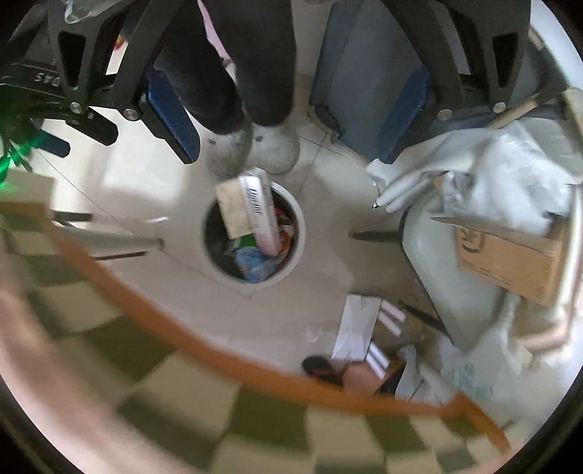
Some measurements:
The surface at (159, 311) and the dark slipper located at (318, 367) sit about 28.3 inches from each other.
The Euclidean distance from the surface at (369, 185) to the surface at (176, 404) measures 32.2 inches.
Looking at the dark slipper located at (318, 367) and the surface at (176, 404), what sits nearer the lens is the surface at (176, 404).
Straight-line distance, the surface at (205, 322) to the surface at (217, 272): 15.7 inches.
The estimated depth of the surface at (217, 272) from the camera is 20.3 inches.
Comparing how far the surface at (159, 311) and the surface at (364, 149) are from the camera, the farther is the surface at (364, 149).
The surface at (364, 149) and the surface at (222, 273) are 24.0 inches apart.
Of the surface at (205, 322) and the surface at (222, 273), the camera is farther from the surface at (205, 322).
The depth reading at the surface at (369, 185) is 30.4 inches.
